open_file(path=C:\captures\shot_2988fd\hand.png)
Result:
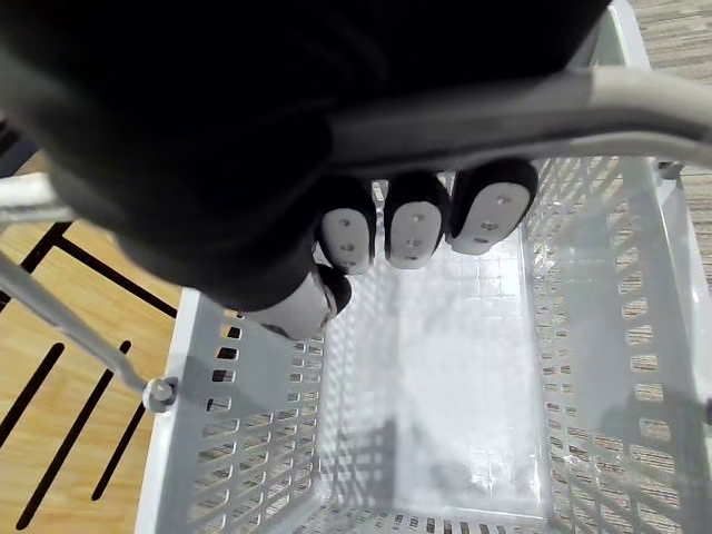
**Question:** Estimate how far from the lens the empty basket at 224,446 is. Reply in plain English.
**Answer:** 22.2 cm.

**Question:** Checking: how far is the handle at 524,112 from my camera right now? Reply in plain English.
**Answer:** Roughly 5.8 cm from the viewpoint.

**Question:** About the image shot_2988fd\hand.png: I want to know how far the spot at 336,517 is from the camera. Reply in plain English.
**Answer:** Maybe 30.4 cm.

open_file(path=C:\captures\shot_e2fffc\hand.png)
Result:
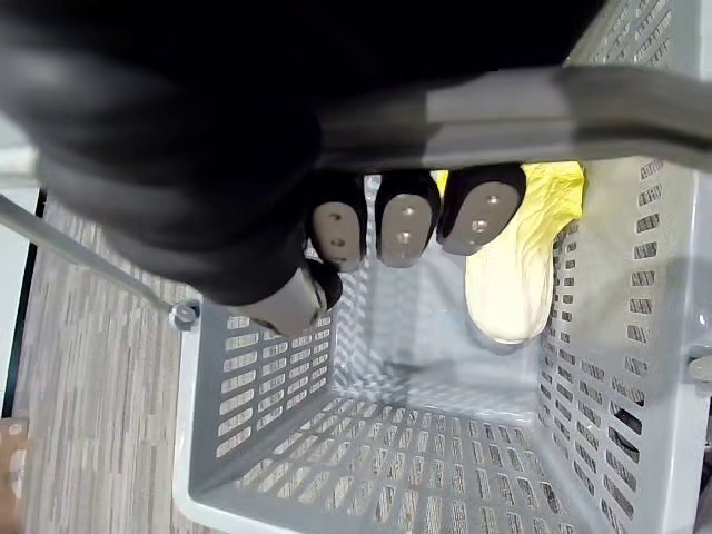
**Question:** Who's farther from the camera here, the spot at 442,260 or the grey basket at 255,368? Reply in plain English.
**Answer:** The spot at 442,260 is more distant.

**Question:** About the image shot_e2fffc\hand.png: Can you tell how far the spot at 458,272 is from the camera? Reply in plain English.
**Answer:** I'd estimate 35.2 cm.

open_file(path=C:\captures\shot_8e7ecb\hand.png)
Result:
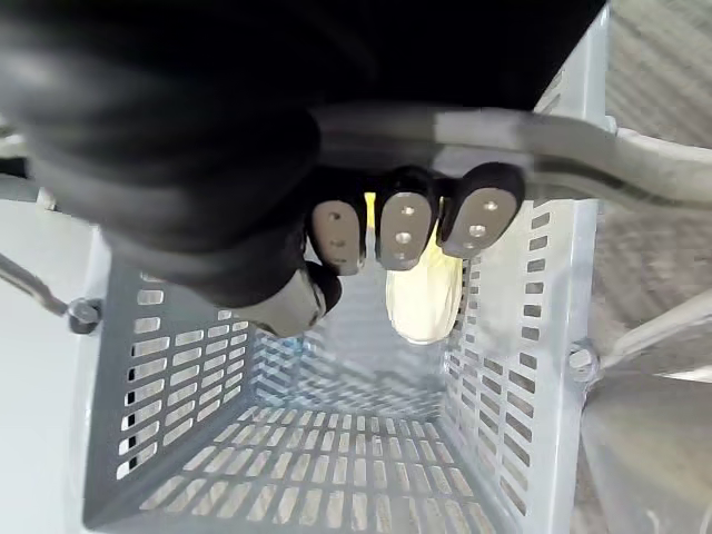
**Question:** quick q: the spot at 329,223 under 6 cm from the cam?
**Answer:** No

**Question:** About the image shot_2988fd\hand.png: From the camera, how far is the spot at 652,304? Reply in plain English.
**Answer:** The spot at 652,304 sits about 14.9 cm away.

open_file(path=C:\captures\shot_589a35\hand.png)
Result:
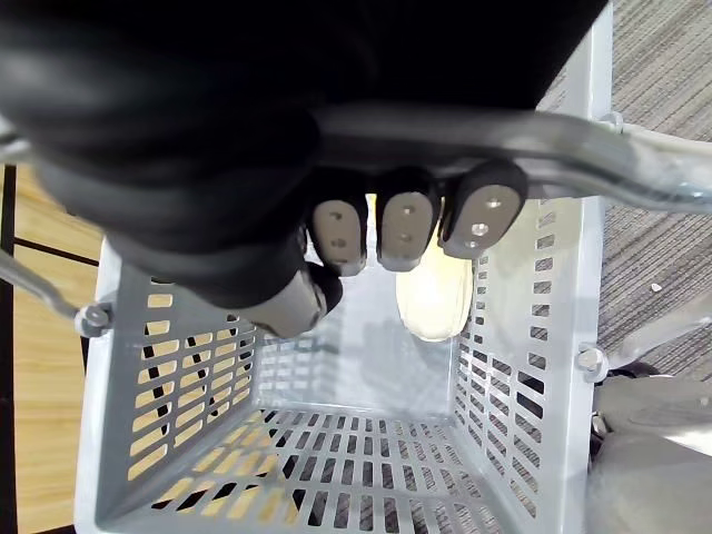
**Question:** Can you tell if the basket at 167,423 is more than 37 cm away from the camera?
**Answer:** No

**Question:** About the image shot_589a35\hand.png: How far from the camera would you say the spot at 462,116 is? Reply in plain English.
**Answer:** The spot at 462,116 sits about 6.3 cm away.

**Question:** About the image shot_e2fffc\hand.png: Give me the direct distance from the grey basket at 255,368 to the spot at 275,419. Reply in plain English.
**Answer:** approx 5.4 cm

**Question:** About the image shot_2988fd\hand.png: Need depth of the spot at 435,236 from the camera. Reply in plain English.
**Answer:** The camera is 9.2 cm from the spot at 435,236.

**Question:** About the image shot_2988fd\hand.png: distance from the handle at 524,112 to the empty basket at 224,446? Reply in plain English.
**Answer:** That's roughly 24.2 cm.

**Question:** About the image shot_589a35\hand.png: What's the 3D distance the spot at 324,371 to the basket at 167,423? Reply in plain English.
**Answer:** My estimate is 17.0 cm.

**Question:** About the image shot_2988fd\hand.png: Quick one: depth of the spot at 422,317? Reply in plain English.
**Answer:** Close to 35.9 cm.

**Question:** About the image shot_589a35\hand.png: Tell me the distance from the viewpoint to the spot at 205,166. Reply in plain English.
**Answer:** It's roughly 5.0 cm from the lens.

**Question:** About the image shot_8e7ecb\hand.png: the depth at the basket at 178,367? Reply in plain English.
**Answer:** 24.3 cm, roughly.

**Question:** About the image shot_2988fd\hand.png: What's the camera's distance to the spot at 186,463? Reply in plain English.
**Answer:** 18.8 cm, roughly.

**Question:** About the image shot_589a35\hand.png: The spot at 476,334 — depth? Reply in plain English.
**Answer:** The spot at 476,334 sits about 29.3 cm away.

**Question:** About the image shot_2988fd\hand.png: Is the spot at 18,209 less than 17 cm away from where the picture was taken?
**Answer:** Yes

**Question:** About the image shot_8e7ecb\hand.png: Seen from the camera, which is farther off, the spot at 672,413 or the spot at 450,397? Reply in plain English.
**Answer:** The spot at 450,397 sits farther back.

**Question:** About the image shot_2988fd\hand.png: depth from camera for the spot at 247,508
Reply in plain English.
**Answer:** It's roughly 24.7 cm from the lens.

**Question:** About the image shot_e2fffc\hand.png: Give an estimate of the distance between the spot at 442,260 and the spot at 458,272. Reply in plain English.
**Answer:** They're about 2.1 cm apart.

